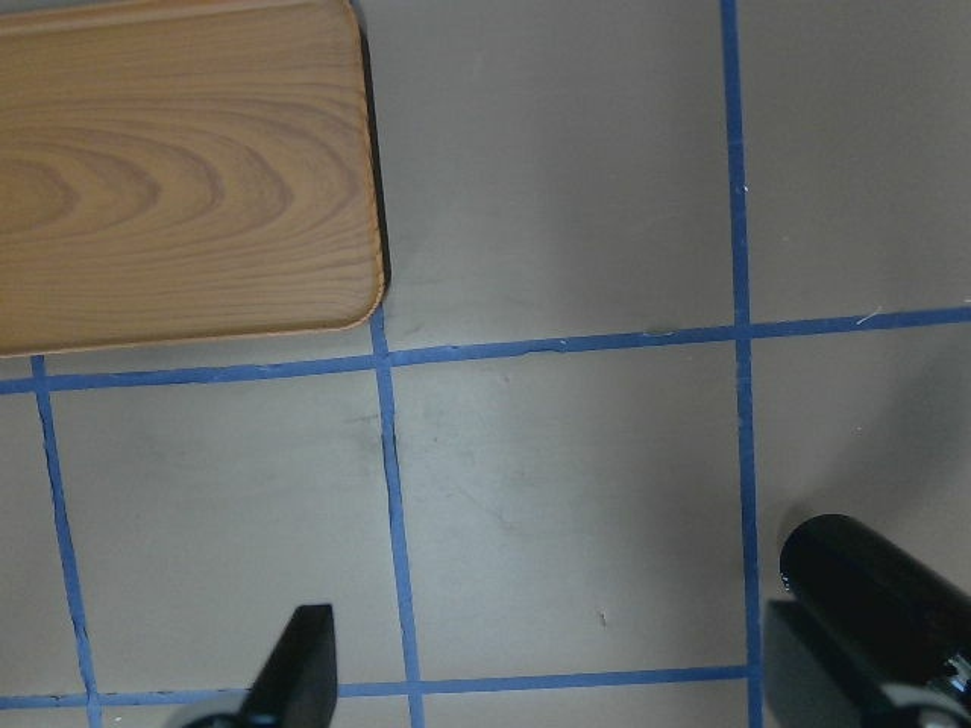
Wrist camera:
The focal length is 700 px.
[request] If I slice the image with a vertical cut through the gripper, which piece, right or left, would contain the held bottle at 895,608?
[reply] right
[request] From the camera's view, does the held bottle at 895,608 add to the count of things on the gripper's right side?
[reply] yes
